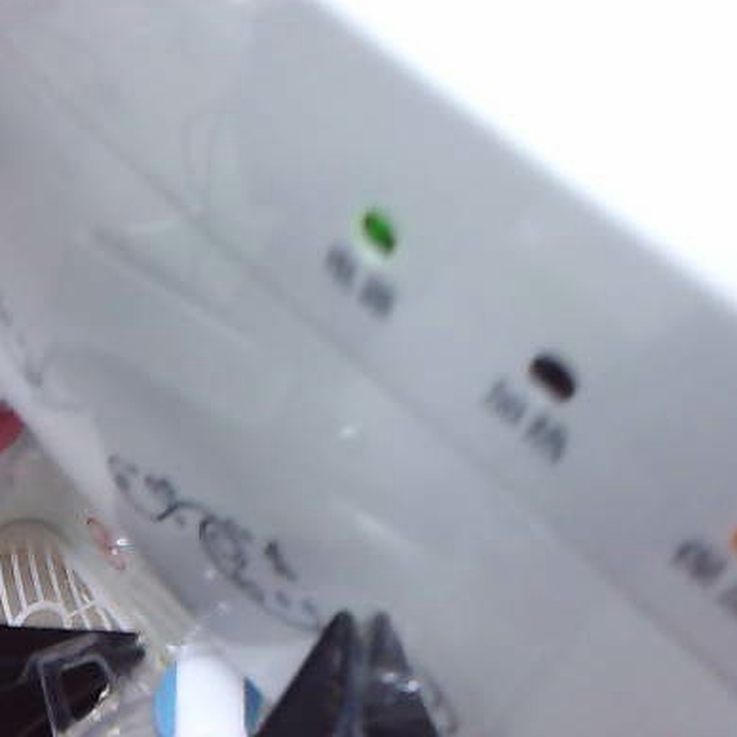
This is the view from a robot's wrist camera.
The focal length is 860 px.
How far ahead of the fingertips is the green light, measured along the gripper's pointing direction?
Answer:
~0.7 inches.
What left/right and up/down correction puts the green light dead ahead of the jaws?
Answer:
Right: 0.1 inches and up: 1.5 inches.
